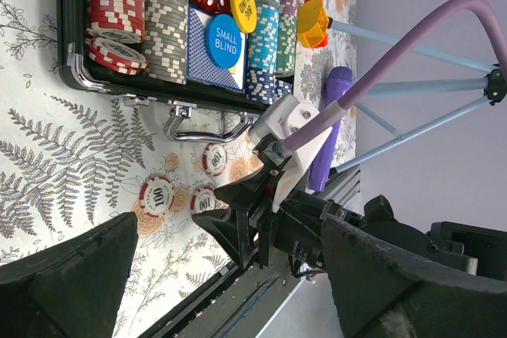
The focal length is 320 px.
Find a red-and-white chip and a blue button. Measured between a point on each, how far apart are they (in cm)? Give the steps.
Red-and-white chip: at (155, 195), depth ≈ 30.0 cm
Blue button: at (223, 40), depth ≈ 30.8 cm
Offset across the image ≈ 16.5 cm
Depth offset = 30.8 − 30.0 = 0.8 cm
Straight-line distance = √(offset across the image² + depth offset²) = √(16.5² + 0.8²) = 16.5 cm
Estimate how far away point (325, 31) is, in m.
0.483
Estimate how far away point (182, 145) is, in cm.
32.5
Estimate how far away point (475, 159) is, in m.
0.677
